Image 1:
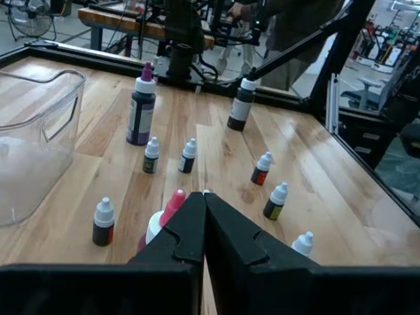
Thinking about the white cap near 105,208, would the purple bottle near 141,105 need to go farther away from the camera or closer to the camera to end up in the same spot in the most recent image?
Closer
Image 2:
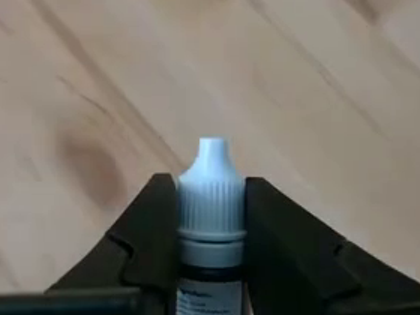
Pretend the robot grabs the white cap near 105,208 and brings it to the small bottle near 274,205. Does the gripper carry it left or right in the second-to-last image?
Right
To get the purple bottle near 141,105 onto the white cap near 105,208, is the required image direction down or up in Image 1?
Down
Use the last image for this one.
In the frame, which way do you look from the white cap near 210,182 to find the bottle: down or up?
Down
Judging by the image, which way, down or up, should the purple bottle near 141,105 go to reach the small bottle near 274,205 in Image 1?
Down
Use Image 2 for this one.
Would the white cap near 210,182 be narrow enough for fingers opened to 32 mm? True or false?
True
